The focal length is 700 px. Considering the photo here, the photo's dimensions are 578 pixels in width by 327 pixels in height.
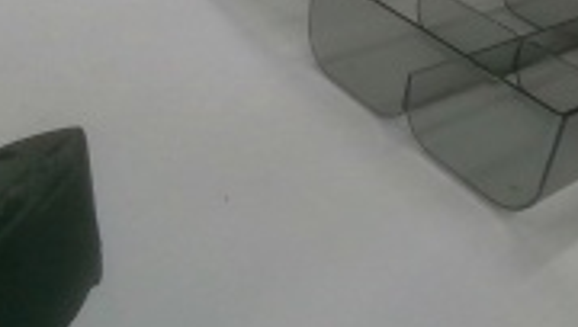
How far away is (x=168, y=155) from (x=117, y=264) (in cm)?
5.0

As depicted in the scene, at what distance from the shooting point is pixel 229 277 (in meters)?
0.197

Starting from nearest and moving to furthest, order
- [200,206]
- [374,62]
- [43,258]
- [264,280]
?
[43,258]
[264,280]
[200,206]
[374,62]

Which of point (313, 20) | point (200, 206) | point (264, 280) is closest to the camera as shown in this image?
point (264, 280)

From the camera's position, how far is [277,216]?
0.217 m

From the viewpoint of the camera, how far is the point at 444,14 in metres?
0.296

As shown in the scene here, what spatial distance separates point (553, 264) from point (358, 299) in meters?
0.063

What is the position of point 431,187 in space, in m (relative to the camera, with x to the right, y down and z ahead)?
(0.048, 0.008, 0.232)

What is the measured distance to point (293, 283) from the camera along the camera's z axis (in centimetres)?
19.6

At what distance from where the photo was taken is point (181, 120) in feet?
0.831

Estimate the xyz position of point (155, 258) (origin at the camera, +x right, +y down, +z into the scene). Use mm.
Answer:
(-37, 26, 201)

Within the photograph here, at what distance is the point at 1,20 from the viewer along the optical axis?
30.2cm

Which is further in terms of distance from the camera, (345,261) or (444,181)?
(444,181)

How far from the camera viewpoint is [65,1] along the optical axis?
0.320 meters

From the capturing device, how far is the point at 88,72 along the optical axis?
275 mm

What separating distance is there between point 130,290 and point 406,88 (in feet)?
0.376

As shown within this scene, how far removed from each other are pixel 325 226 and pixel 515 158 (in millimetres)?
62

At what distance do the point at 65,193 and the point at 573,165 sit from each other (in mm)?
177

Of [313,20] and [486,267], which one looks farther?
[313,20]

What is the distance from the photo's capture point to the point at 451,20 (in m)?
0.294

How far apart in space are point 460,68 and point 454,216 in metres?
0.047

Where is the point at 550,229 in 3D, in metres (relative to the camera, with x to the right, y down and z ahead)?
(0.084, 0.021, 0.218)
